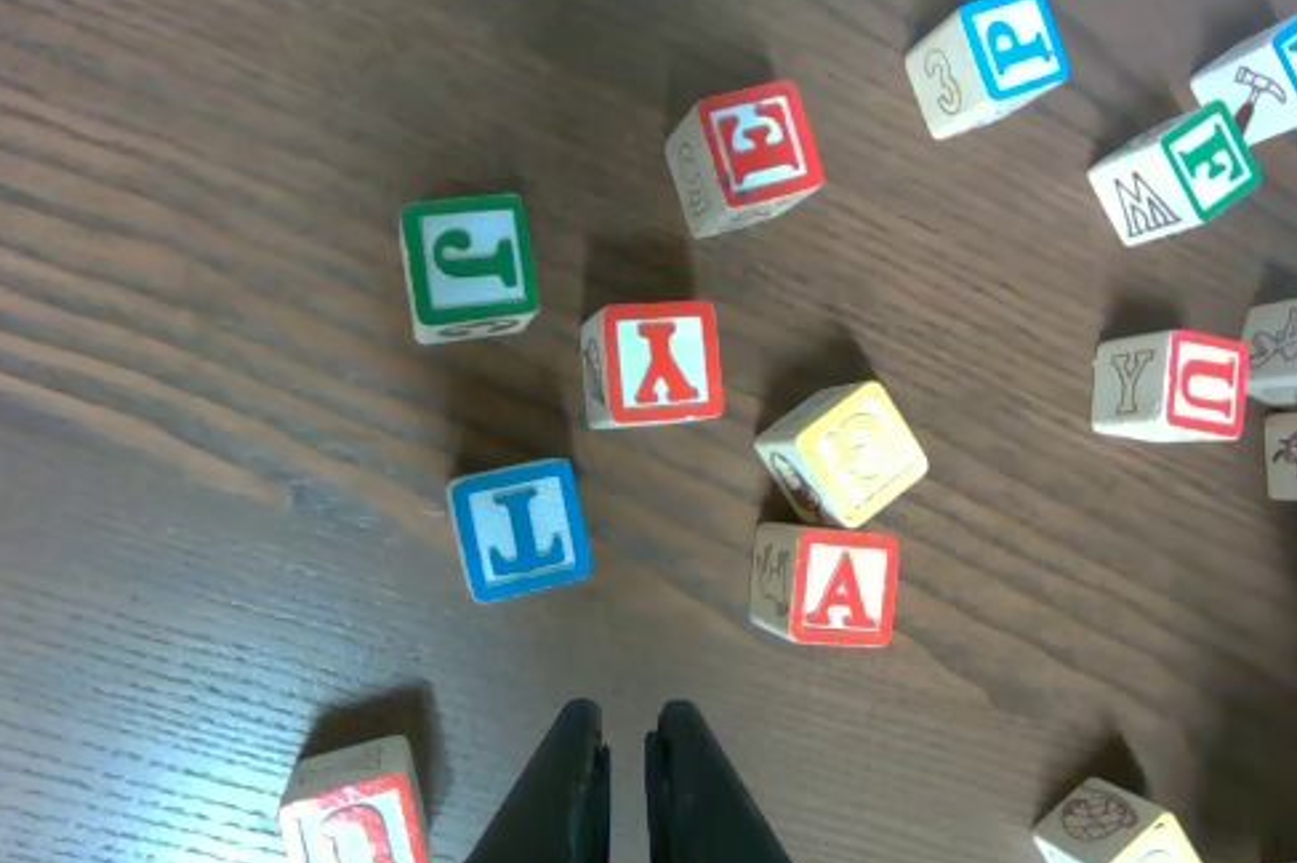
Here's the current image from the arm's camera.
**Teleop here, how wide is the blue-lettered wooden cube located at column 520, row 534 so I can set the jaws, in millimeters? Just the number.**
30

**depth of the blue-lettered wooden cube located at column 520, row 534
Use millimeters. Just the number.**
210

